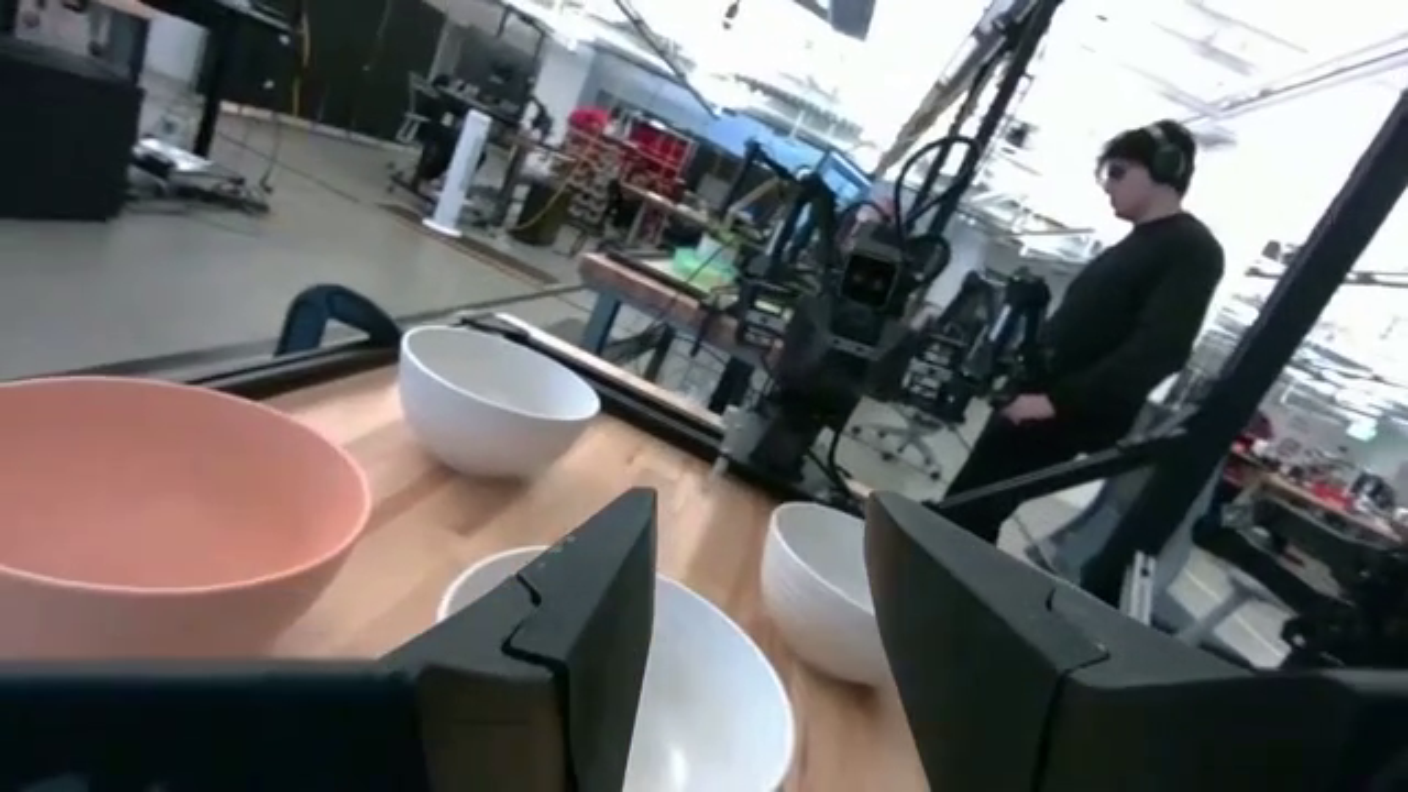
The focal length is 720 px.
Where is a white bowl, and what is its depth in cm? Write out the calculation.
Position in the image: (500, 408)
Edge pixels: (399, 369), (573, 444)
Size in pixels = sqrt((573 - 399)^2 + (444 - 369)^2) = 189 px
Real size ≈ 12.9 cm
Distance from the camera = focal length * real size / size in pixels = 720 * 12.9 / 189 = 49.1 cm
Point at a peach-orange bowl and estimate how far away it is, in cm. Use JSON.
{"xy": [188, 507], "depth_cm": 33.5}
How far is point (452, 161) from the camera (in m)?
5.097
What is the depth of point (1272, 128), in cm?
385.5
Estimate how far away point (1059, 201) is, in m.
4.470
